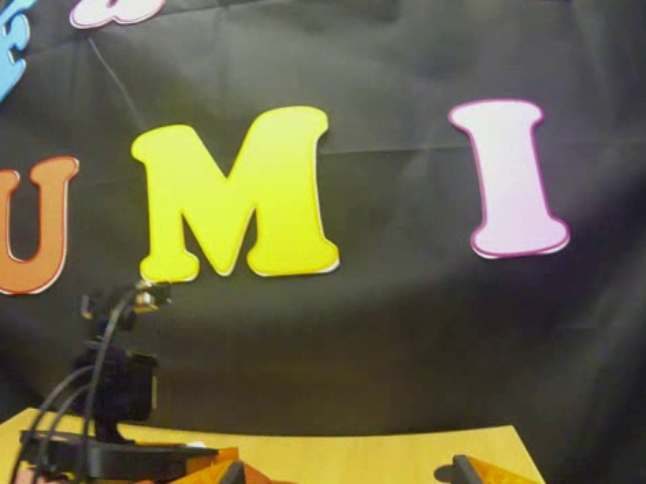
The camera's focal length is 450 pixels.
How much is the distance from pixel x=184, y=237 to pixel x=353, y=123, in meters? 0.387 m
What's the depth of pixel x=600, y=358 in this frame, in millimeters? 703 mm
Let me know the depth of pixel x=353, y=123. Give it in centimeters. 76.0 cm
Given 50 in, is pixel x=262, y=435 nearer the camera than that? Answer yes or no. yes
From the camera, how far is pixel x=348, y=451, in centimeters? 69.6 cm
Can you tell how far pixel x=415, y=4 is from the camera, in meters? 0.752 m
